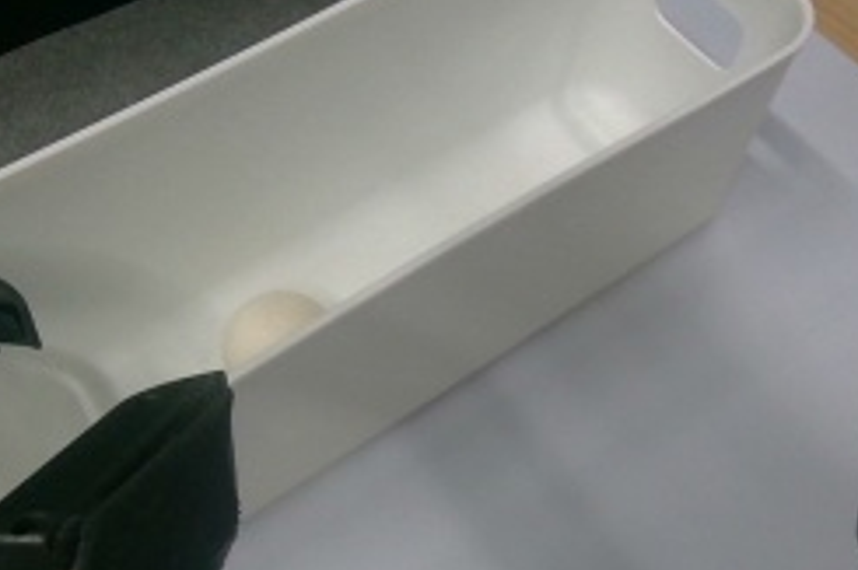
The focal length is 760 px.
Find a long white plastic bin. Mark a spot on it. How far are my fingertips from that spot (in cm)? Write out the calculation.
Where the fingertips would meet: at (531, 417), depth ≈ 11.2 cm
Long white plastic bin: at (453, 152), depth ≈ 31.6 cm
Forward = object depth - fingertip depth = 31.6 - 11.2 = 20.4 cm
Right of the fingertips ≈ -1.6 cm
Down from the fingertips ≈ -9.8 cm
Total distance = sqrt(forward^2 + right^2 + down^2) = sqrt(20.4^2 + (-1.6)^2 + (-9.8)^2) = 22.7 cm
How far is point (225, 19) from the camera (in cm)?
135.2
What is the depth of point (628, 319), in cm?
28.7
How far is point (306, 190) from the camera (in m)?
0.284
